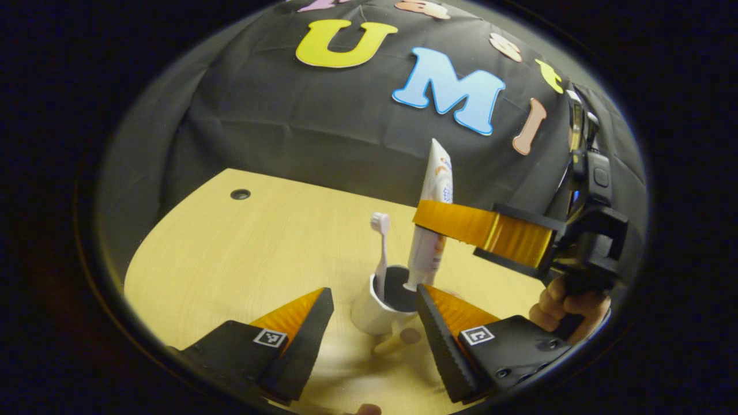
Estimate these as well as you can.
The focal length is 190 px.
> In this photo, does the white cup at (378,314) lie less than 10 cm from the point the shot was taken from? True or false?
False
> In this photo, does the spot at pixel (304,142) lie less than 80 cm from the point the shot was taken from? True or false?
True
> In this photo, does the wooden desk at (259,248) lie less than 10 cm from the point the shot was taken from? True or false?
False
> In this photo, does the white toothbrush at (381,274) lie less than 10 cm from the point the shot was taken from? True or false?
False
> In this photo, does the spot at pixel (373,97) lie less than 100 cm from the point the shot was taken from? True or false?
True
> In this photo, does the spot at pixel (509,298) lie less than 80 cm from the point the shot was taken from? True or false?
True
